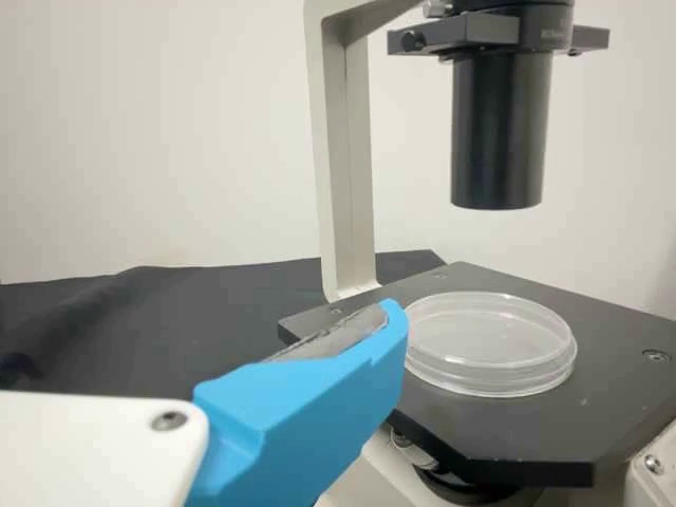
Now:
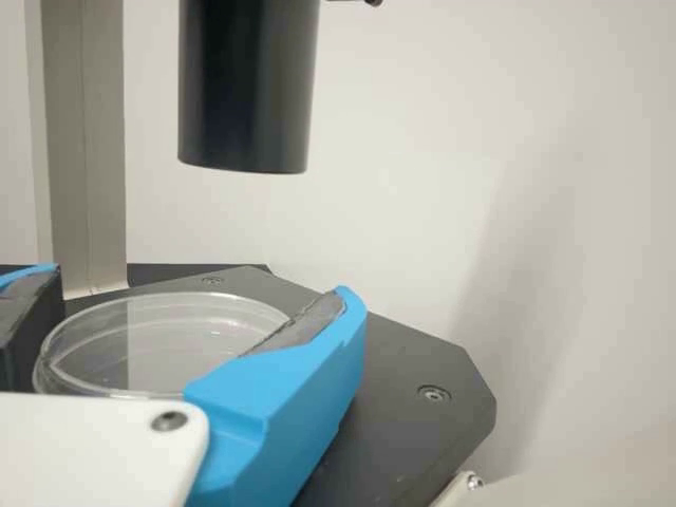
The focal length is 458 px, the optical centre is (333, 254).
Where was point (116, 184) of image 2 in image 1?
[368, 220]
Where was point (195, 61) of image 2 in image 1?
[468, 145]
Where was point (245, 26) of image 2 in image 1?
[502, 122]
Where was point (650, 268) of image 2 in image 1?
out of view
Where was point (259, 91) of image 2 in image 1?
[508, 157]
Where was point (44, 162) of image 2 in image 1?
[331, 209]
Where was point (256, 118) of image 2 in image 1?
[506, 174]
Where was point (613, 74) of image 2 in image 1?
out of view
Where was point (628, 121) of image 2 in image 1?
out of view
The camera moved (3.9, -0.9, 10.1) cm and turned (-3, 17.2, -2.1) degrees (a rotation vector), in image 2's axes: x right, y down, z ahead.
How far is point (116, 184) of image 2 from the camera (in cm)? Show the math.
Match in image 1: (368, 220)
Lens distortion: small
Without the rotation = (368, 220) rotated by (3, -17.2, 2.1) degrees = (230, 193)
Shift in x = 230 - 116 = 114 px
Pixels from centre = 230 - 333 = -103 px
Depth = (focal length · move right - pixels from centre · move ahead) / shift = (458 · 3.9 - (-103) · 10.1) / 114 = (1786.2 - (-1040.3)) / 114 = 2826.5 / 114 = 24.8 cm
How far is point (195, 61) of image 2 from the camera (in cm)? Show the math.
Match in image 1: (468, 145)
Lens distortion: small
Without the rotation = (468, 145) rotated by (3, -17.2, 2.1) degrees = (332, 127)
Shift in x = 332 - 195 = 137 px
Pixels from centre = 332 - 333 = -1 px
Depth = (focal length · move right - pixels from centre · move ahead) / shift = (458 · 3.9 - (-1) · 10.1) / 137 = (1786.2 - (-10.1)) / 137 = 1796.3 / 137 = 13.1 cm
